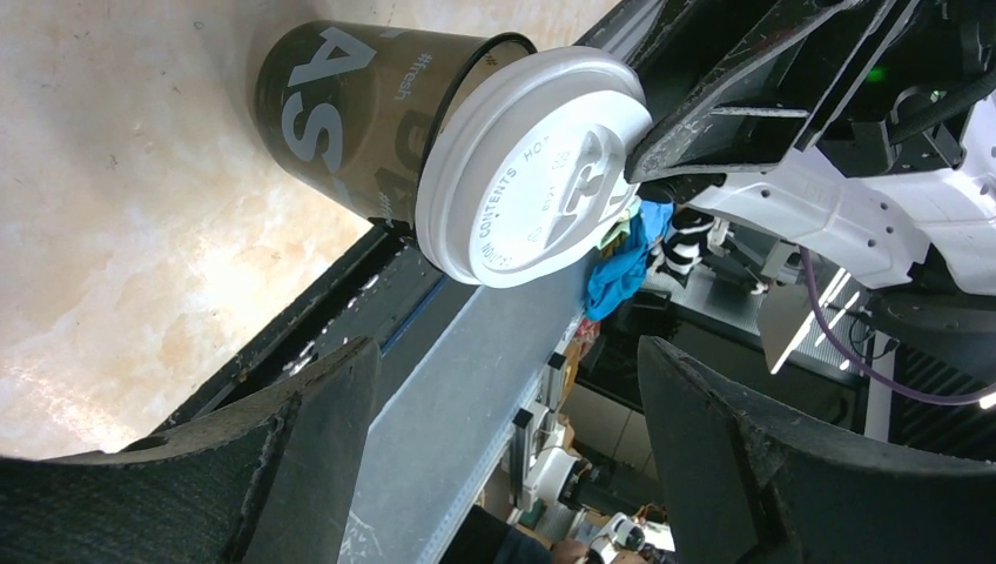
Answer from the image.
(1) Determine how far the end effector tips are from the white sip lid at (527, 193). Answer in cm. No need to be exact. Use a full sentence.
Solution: The distance from the fingertips to the white sip lid at (527, 193) is 5cm.
